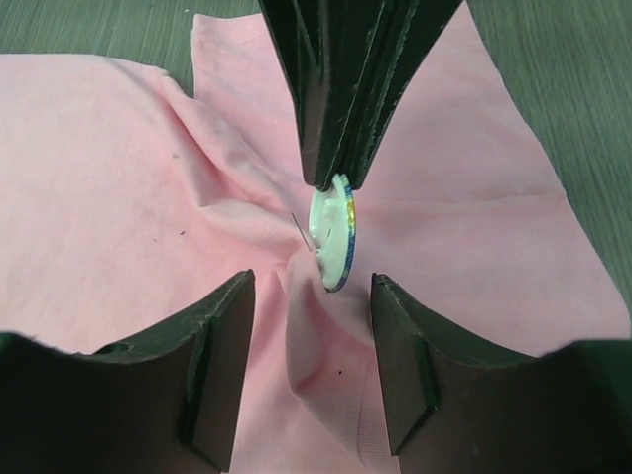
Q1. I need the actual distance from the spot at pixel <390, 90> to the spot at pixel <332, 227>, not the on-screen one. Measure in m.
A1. 0.045m.

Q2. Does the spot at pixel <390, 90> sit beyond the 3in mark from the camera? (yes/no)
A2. Yes.

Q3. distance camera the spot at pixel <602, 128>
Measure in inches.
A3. 8.5in.

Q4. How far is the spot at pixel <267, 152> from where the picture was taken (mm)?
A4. 231mm.

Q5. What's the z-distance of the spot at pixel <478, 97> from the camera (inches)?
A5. 9.1in.

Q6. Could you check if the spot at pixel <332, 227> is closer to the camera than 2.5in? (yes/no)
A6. No.

